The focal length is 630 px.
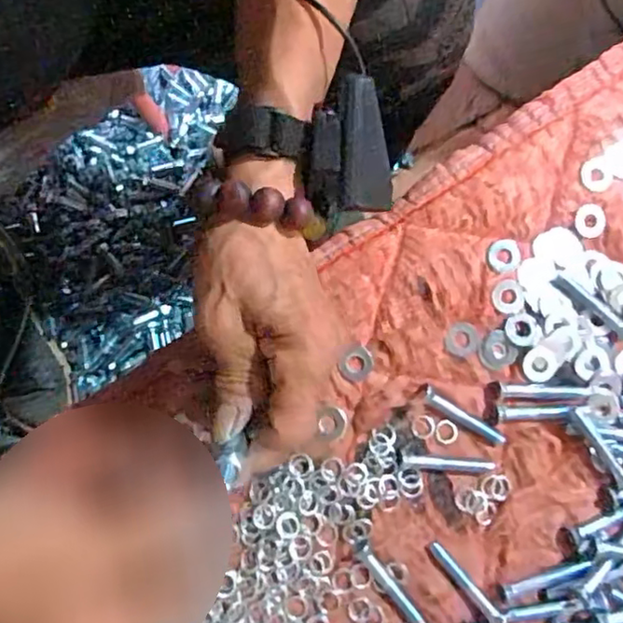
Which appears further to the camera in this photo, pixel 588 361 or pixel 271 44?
pixel 588 361

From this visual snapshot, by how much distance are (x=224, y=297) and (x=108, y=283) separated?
50.1cm

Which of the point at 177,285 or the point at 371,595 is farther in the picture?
the point at 177,285

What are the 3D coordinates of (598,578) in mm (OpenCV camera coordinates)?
(166, 153, 397)

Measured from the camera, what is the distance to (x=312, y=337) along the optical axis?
0.30 meters

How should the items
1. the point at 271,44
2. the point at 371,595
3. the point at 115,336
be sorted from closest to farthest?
the point at 271,44
the point at 371,595
the point at 115,336

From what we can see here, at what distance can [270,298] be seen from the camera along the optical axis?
307 mm

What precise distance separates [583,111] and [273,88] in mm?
231

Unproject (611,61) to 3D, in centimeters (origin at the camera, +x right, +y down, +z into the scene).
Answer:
(20.9, -17.7, 43.8)

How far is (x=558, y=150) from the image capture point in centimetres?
42.6

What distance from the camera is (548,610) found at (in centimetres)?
39.8

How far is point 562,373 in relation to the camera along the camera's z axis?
0.42m

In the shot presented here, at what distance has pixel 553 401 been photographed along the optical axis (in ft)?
1.34

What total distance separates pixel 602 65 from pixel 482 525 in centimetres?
31.7

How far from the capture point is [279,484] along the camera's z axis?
1.307 feet

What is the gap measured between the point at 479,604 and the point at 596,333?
0.592ft

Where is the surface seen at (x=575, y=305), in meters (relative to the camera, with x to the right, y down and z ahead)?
(0.169, -0.007, 0.418)

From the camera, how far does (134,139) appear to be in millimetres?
802

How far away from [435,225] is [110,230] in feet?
1.60

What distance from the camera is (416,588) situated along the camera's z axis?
39.8 centimetres

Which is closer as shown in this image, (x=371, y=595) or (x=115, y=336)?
(x=371, y=595)

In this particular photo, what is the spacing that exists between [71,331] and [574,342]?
576mm

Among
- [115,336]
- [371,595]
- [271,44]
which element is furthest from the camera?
[115,336]
